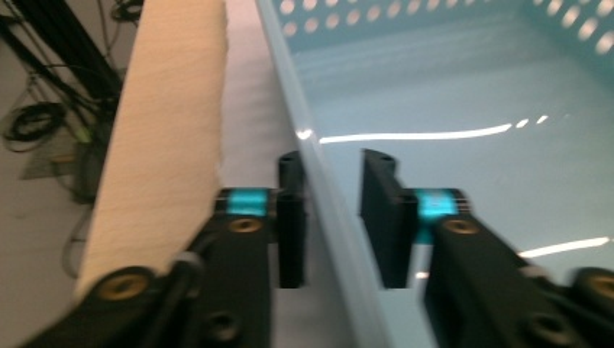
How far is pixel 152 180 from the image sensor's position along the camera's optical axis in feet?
0.668

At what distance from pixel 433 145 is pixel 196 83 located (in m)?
0.185

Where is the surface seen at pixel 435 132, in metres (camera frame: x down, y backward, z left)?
(-0.026, -0.194, -0.079)

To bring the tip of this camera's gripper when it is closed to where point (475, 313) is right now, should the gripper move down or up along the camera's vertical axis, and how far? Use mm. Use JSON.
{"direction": "down", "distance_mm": 18}

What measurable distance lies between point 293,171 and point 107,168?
0.177 meters

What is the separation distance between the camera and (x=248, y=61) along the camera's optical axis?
0.797 feet

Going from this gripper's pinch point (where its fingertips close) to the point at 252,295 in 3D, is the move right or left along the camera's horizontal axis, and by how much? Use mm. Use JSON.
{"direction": "left", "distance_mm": 19}

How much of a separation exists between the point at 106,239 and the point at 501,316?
20.1 centimetres

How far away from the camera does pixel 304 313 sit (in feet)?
0.504

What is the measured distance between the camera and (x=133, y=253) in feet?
0.581

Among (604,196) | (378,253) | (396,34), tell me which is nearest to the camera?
(378,253)

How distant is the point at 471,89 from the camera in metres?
0.211

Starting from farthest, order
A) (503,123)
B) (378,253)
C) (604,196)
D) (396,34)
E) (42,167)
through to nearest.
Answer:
(42,167)
(396,34)
(503,123)
(604,196)
(378,253)

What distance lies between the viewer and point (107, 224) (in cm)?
18.9

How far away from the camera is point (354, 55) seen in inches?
9.26

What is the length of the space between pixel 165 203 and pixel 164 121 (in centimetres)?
7.2

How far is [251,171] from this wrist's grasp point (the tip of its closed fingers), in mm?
85

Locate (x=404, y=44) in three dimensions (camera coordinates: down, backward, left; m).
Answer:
(-0.099, -0.238, -0.074)

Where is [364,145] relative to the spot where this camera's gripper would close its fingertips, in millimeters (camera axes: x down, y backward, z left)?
(-25, -80, -26)

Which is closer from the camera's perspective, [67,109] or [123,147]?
[123,147]

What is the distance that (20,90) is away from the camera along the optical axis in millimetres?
1336

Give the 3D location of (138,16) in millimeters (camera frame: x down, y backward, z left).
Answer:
(-784, -1554, 841)

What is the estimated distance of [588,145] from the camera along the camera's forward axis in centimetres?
18.1

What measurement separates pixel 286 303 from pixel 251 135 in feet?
0.338

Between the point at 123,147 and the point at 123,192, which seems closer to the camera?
the point at 123,192

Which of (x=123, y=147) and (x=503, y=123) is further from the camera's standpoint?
(x=123, y=147)

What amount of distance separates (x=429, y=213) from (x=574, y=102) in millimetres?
191
